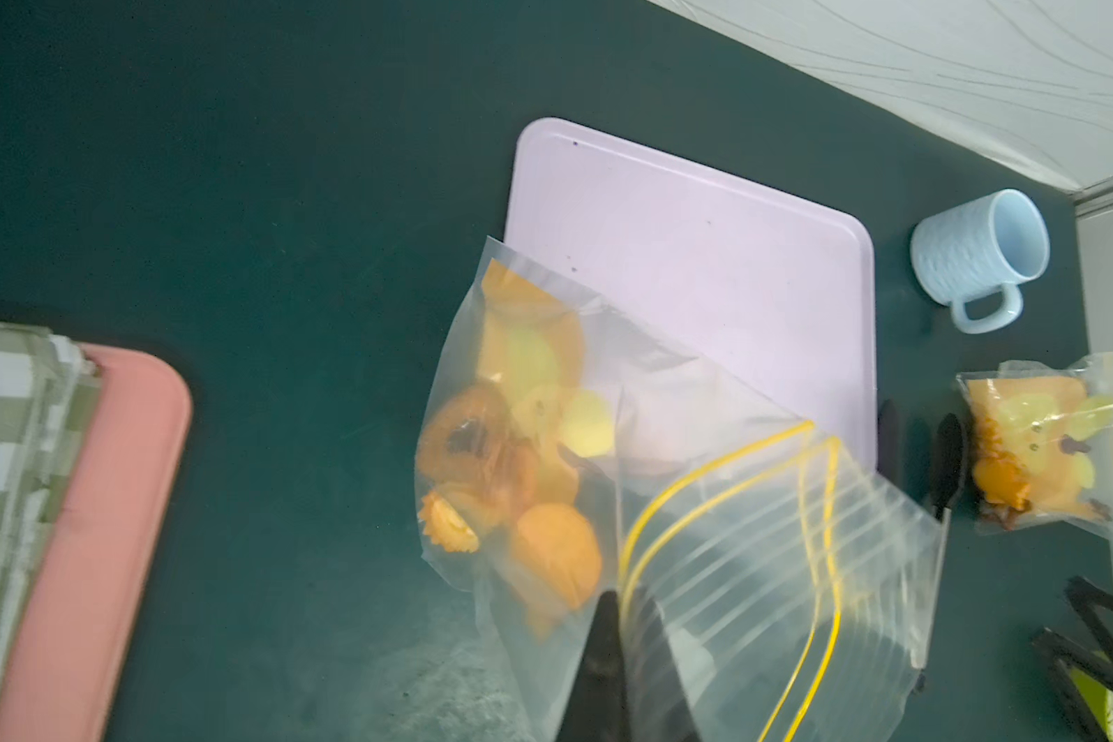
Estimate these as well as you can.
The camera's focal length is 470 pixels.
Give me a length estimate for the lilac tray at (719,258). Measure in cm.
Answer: 39.8
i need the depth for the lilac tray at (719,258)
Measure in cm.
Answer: 44.6
